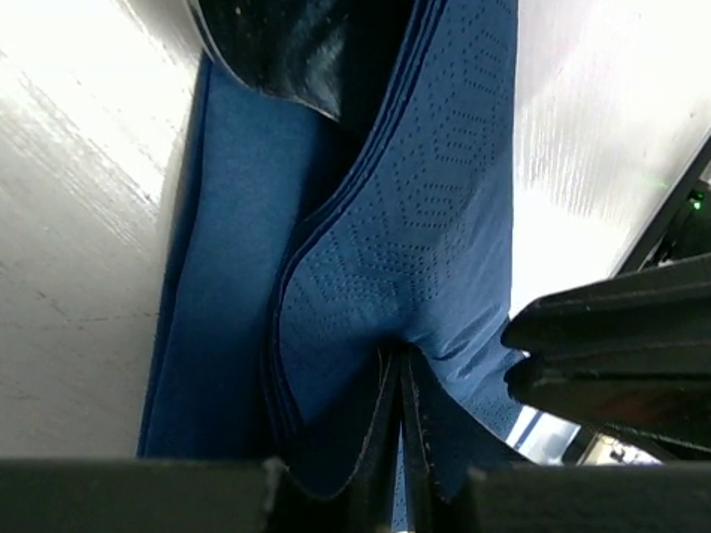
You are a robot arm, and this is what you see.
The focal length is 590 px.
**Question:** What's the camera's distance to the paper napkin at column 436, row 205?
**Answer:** Around 12.9 cm

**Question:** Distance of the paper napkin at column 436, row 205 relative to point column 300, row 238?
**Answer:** Around 3.8 cm

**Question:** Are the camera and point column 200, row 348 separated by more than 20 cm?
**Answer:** No

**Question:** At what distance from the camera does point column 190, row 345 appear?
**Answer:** Around 9.8 cm

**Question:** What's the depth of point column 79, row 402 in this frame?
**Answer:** Around 8.4 cm

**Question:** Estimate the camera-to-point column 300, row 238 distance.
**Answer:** Around 10.4 cm

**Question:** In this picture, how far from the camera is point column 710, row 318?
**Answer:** Around 9.7 cm

